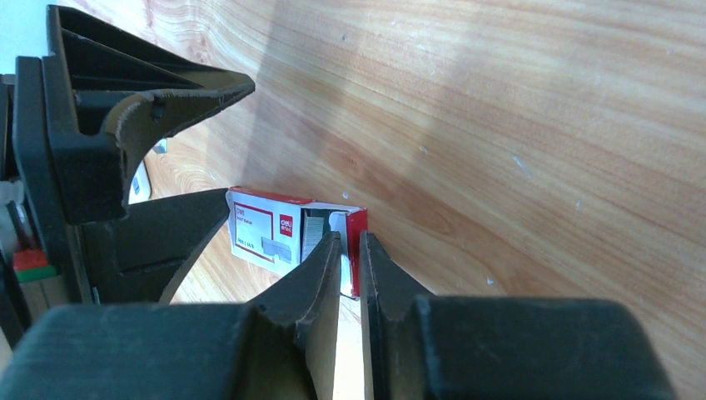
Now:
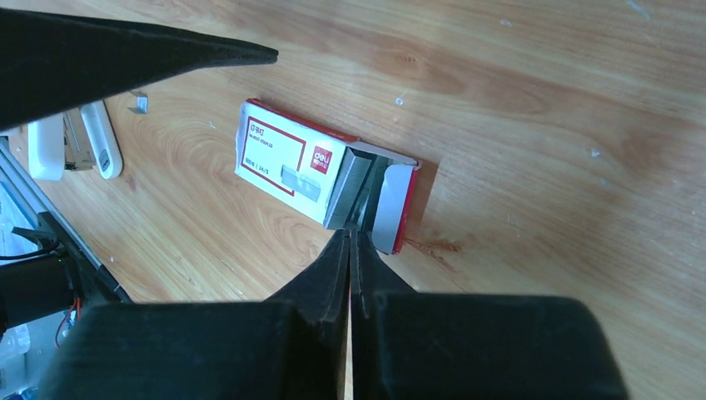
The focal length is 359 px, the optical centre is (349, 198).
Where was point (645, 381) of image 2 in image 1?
out of view
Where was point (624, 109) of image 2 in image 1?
[512, 250]
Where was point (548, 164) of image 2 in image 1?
[455, 280]
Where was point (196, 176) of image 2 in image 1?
hidden
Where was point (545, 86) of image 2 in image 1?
[453, 213]
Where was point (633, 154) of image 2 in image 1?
[518, 290]
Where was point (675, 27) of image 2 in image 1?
[549, 190]
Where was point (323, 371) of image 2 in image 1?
on the gripper
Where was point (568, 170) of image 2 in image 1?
[469, 289]
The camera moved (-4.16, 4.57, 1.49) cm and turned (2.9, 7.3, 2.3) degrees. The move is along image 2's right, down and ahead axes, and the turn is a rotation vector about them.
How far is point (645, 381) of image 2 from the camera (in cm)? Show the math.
In image 1: out of view, so can't triangulate
Depth ≈ 10.8 cm
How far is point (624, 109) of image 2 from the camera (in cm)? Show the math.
In image 1: (512, 250)
Lens distortion: small
With the camera's turn undone = (512, 250) rotated by (-2.9, -7.3, -2.3) degrees = (463, 260)
Disparity in x = 463 - 624 = -161 px
Pixels from centre = 463 - 349 = 114 px
Depth = (focal length · move right - pixels from centre · move ahead) / disparity = (359 · (-4.16) - 114 · 1.49) / (-161) = (-1493.44 - 169.86) / (-161) = -1663.3 / (-161) = 10.3 cm
